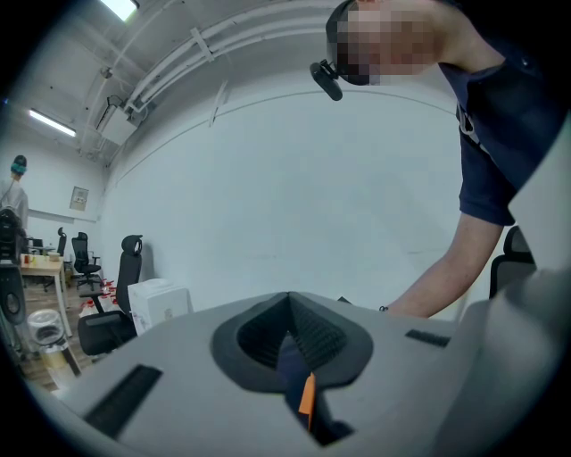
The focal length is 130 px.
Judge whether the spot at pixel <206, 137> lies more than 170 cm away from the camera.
no
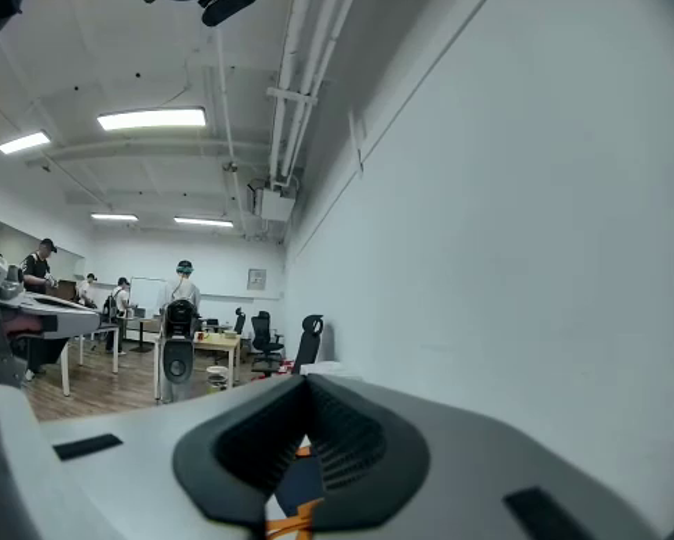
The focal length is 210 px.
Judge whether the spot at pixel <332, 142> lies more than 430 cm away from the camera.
no
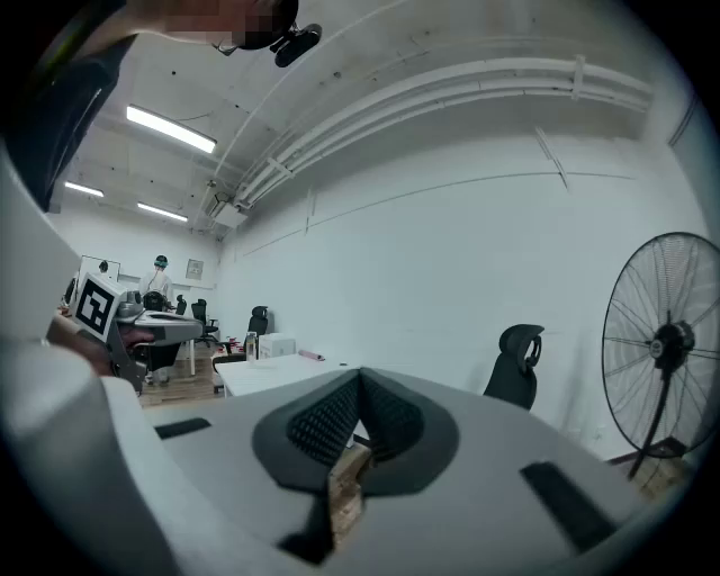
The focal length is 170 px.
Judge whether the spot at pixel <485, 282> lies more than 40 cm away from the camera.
yes
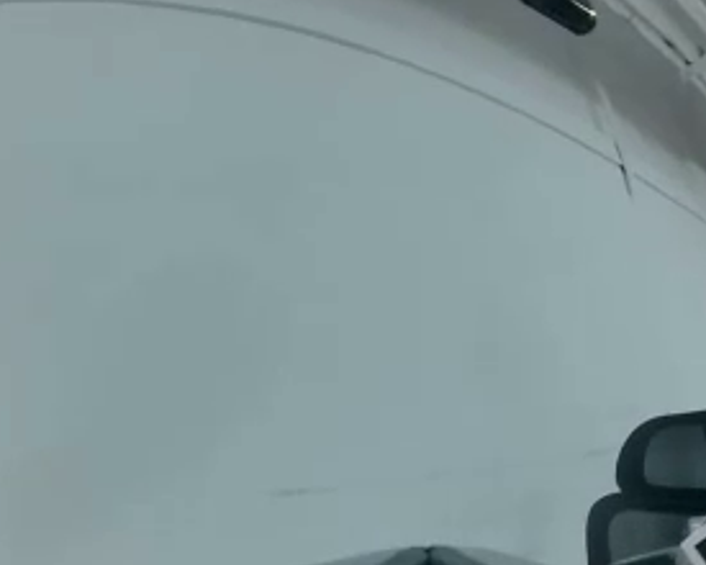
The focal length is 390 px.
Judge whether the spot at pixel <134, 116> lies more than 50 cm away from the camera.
yes
